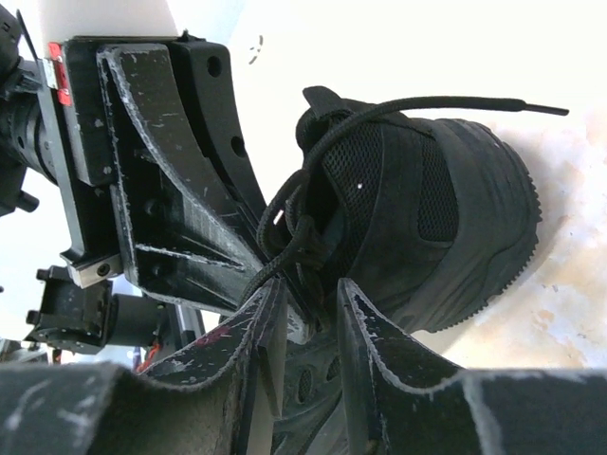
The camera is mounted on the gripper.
distance camera the spot at pixel (143, 161)
Answer in a sentence. Its depth is about 16.3 centimetres.
What's the distance from my viewpoint to the spot at pixel (604, 224)? Tell me briefly. 16.8 centimetres.
how far away is the spot at pixel (574, 191) from the camera in this shot
Answer in a sentence. The depth is 18.1 centimetres.
Distance of the spot at pixel (155, 151) from the lens? Answer in a sentence. It's roughly 14.6 centimetres from the lens.
